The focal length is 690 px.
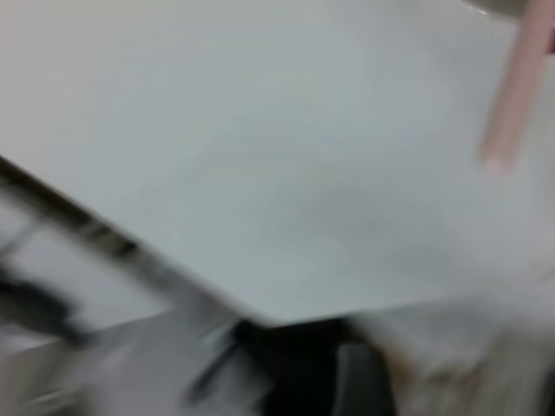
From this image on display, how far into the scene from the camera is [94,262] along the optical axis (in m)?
1.307

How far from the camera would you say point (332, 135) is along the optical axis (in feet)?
1.502

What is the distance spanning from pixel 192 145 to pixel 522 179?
25.3 centimetres

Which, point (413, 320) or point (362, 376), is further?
point (413, 320)

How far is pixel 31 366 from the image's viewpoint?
207.3 cm

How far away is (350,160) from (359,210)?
5.8cm

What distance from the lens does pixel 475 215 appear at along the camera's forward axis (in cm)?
46.2

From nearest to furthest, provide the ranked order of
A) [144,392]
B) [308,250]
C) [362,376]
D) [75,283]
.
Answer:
1. [362,376]
2. [308,250]
3. [75,283]
4. [144,392]

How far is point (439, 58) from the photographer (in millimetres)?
364

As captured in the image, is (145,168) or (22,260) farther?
(22,260)

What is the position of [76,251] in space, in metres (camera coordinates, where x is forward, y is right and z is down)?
(1.301, -0.378, 0.082)

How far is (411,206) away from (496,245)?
6.2 cm

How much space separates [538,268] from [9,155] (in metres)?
0.537

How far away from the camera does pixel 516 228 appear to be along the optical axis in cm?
45.3

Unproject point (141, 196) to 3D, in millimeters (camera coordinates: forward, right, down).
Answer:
(670, -132, -11)

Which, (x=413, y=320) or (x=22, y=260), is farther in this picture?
(x=22, y=260)

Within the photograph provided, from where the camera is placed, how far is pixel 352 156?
467mm

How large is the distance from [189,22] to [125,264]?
982 millimetres

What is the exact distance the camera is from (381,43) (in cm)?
37.2

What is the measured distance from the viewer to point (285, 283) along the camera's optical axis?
68.2cm

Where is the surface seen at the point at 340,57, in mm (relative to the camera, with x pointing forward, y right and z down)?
(395, 36, -86)

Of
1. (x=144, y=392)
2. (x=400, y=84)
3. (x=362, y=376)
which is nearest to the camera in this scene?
(x=362, y=376)

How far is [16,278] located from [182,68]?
1334mm
